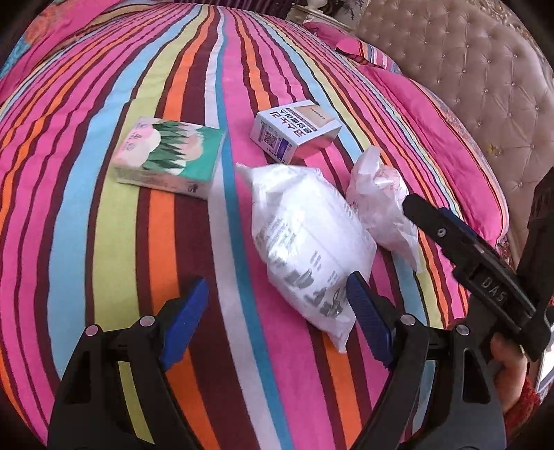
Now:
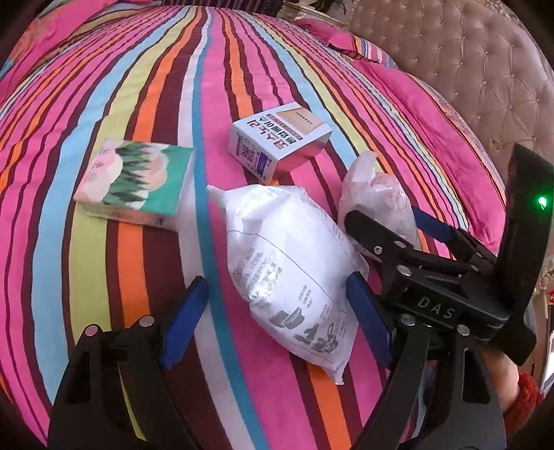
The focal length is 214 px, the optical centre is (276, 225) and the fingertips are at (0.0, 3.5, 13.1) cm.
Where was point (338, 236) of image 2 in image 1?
[348, 213]
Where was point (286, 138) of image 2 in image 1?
[303, 129]
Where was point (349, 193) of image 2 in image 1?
[355, 183]
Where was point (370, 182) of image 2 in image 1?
[373, 175]
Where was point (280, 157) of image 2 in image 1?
[299, 143]
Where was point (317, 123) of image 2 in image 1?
[329, 119]
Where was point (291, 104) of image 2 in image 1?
[305, 101]
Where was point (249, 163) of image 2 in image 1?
[270, 148]
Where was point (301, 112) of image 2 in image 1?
[314, 108]
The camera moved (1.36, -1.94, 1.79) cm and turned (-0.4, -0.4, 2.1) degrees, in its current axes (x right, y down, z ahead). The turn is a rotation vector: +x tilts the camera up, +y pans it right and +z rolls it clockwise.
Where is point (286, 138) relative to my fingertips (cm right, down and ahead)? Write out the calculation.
Same point in image 1: (303, 129)
Lens distortion: too large to triangulate
Depth by eye ~ 14.3 cm
Right of the camera ~ 0.7 cm
Down from the camera ~ -6.2 cm
From the fingertips = (right, down, depth) - fingertips = (0.7, -6.2, 14.3) - (0.0, 3.5, 13.1) = (0.7, -9.7, 1.2) cm
Is that point where the fingertips would close? no
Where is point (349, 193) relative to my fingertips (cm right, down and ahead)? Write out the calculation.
Same point in image 1: (355, 183)
Lens distortion: too large to triangulate
Depth by eye ~ 13.9 cm
Right of the camera ~ 5.0 cm
Down from the camera ~ -2.2 cm
From the fingertips = (right, down, depth) - fingertips = (5.0, -2.2, 13.9) - (0.0, 3.5, 13.1) = (5.0, -5.7, 0.8) cm
Is that point where the fingertips would close? no
